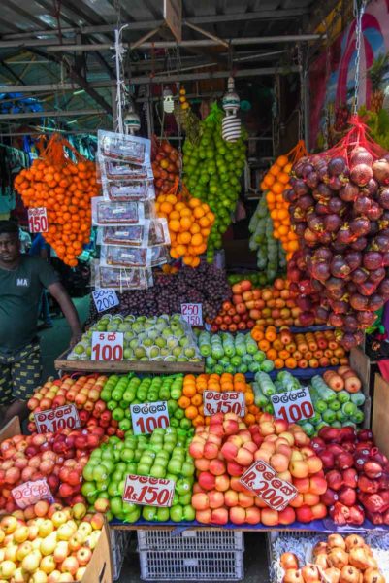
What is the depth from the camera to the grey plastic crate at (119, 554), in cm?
273.2
